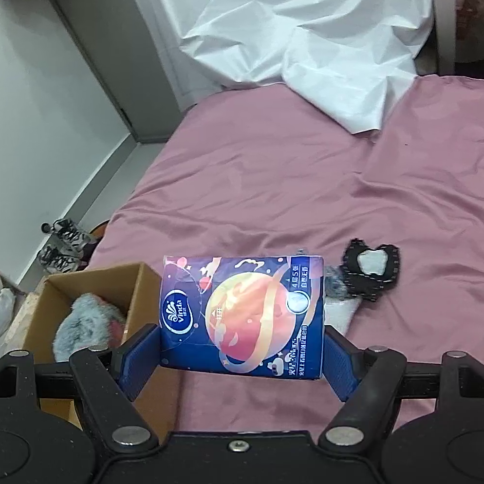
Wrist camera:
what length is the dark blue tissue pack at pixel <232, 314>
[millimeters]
61 mm

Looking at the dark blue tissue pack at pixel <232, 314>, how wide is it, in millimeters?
42 mm

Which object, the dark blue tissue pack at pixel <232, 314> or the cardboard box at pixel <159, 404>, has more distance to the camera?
the cardboard box

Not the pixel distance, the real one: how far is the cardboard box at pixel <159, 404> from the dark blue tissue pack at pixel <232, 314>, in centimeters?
20.7 cm

